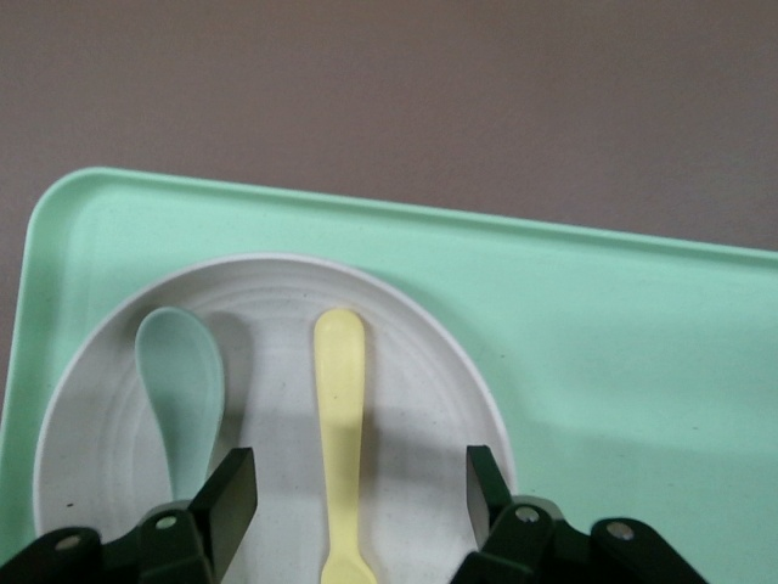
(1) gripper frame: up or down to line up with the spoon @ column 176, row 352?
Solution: up
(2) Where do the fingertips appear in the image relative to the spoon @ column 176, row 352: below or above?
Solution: below
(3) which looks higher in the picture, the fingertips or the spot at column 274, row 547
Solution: the fingertips
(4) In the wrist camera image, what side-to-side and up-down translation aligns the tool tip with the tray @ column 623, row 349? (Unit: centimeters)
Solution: right by 11.1 centimetres, then up by 3.1 centimetres
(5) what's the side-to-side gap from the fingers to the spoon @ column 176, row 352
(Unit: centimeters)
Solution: left by 8.0 centimetres
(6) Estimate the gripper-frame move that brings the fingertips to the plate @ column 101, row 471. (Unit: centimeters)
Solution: left by 11.9 centimetres, then down by 2.5 centimetres, then forward by 4.4 centimetres
